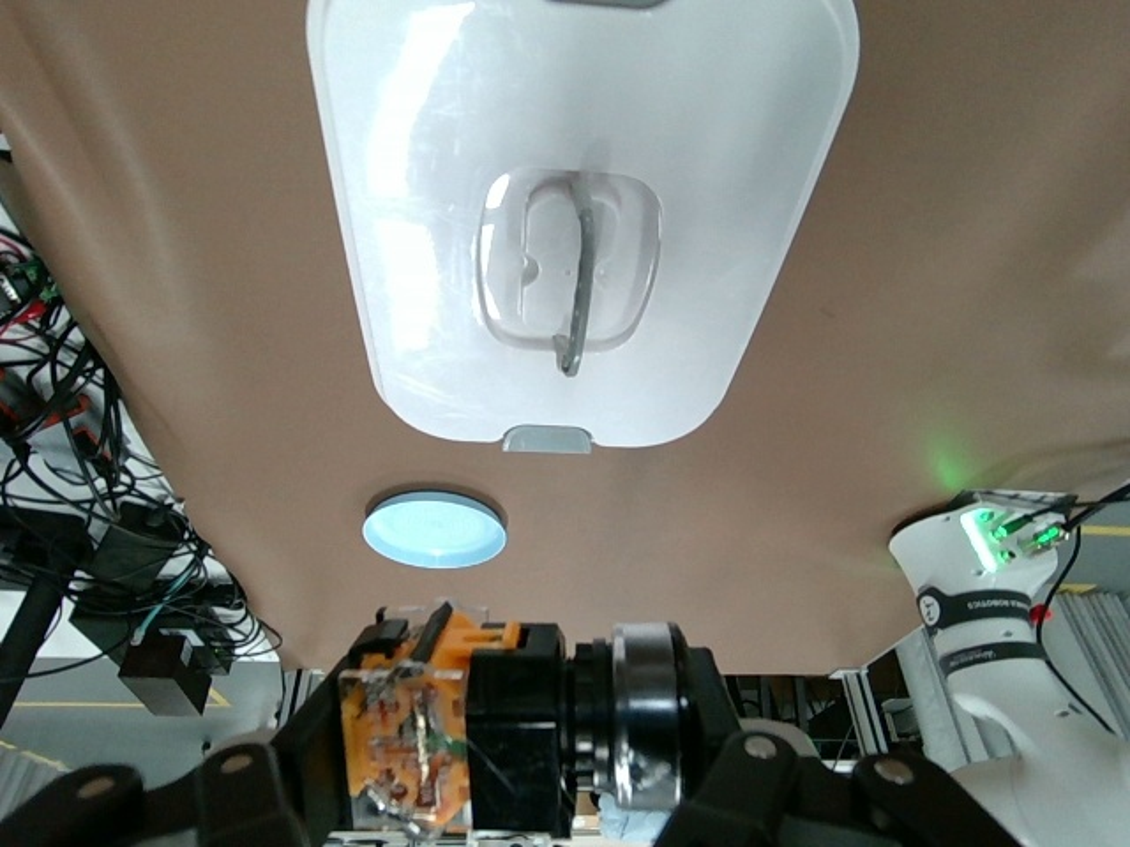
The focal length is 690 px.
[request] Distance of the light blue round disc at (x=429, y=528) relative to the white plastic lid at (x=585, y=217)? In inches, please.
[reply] 25.1 in
